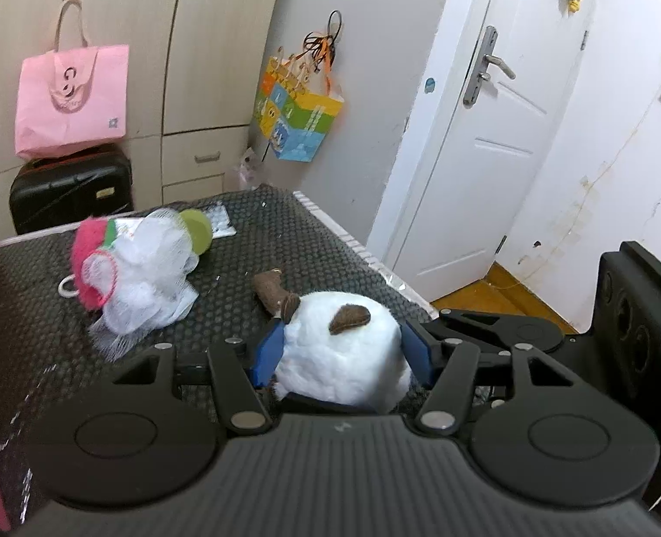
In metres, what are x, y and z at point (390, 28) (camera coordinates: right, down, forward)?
(0.130, -0.535, 0.567)

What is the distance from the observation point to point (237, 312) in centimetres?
23.2

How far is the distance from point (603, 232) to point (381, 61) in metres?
1.194

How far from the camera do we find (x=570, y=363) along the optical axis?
0.131 metres

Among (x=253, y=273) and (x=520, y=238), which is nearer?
(x=253, y=273)

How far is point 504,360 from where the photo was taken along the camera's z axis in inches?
3.59

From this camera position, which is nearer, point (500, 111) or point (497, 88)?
point (497, 88)

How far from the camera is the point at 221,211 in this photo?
327 mm

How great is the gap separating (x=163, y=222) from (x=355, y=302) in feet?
0.458

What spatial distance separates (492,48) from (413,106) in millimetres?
292

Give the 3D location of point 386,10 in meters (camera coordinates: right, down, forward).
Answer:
(0.125, -0.588, 0.556)

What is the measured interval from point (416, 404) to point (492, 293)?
4.816ft

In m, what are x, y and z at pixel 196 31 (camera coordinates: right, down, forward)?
(-0.410, -0.696, 0.708)

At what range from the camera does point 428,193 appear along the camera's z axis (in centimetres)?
81.5

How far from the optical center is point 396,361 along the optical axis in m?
0.145

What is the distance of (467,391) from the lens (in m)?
0.071

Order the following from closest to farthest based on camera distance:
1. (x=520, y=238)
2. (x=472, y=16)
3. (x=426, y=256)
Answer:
(x=472, y=16) → (x=426, y=256) → (x=520, y=238)

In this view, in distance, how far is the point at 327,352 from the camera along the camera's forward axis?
5.67 inches

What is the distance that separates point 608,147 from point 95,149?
5.993 feet

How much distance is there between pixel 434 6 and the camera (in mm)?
470

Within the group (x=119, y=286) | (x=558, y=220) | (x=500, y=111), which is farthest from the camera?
(x=558, y=220)

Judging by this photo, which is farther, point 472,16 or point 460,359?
point 472,16

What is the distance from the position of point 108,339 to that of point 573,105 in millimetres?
1620
